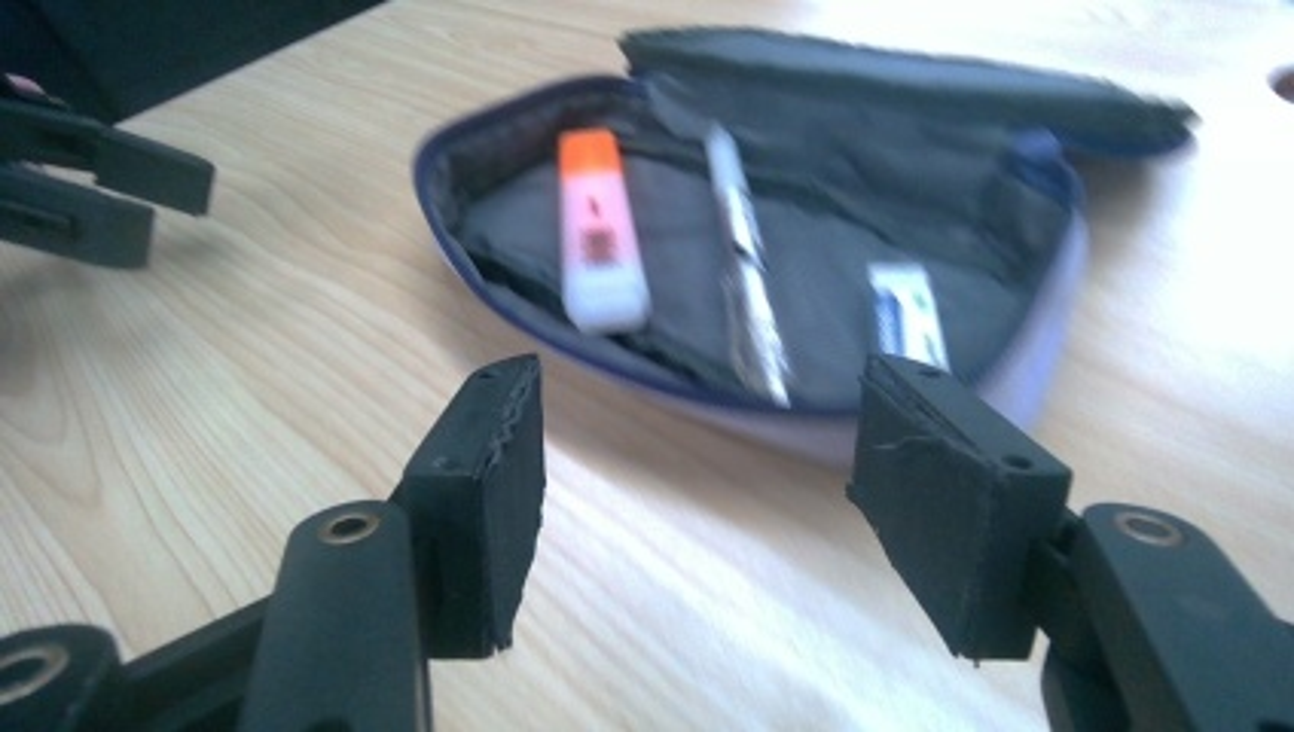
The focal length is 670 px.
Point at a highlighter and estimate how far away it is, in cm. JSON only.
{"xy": [605, 282], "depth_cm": 20.1}
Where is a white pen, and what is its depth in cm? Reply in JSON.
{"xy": [761, 364], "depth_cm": 18.3}
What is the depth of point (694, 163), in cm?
27.2
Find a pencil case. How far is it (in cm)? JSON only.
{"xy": [904, 144], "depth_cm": 23.0}
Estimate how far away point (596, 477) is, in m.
0.189
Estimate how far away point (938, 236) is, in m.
0.227
